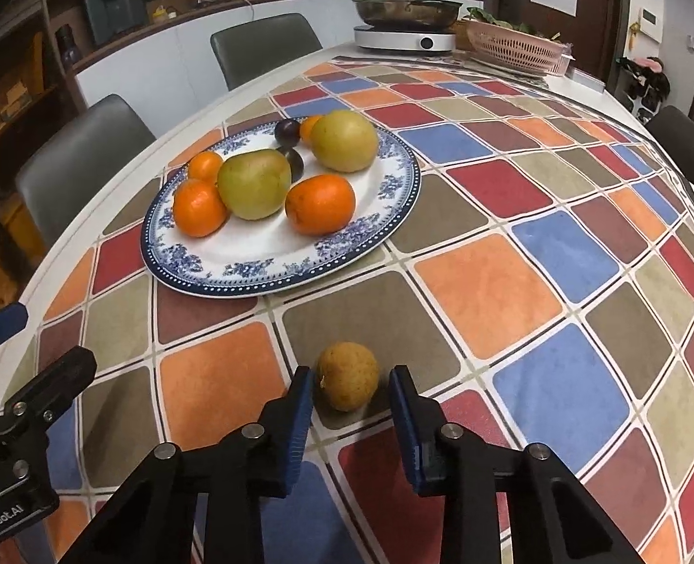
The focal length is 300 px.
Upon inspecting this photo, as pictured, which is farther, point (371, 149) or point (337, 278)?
point (371, 149)

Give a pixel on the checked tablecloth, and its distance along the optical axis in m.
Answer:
(488, 295), 0.149 m

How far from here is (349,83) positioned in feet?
1.274

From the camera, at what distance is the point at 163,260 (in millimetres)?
171

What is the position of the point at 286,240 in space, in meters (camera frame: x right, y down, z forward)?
(-0.037, -0.026, 0.182)

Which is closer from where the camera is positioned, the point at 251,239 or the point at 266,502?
the point at 266,502

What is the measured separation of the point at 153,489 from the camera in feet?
0.168

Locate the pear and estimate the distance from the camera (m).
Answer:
(254,184), 0.169 m

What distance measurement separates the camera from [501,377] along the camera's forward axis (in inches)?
4.79

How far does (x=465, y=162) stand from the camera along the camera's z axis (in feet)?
0.741

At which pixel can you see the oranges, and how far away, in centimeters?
[320,205], 15.7 centimeters

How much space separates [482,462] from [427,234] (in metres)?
0.140

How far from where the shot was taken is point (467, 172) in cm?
21.7

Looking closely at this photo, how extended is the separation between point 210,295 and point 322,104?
299mm

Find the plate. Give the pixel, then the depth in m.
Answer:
[269,271], 0.157 m

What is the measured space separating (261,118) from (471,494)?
40.2cm

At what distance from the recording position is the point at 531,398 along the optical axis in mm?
113

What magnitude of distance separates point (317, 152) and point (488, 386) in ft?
0.594

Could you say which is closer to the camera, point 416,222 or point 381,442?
point 381,442

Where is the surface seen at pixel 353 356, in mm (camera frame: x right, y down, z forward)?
(3, 28, 112)

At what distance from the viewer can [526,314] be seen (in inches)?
5.47

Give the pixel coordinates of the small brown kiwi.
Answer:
(348, 383)
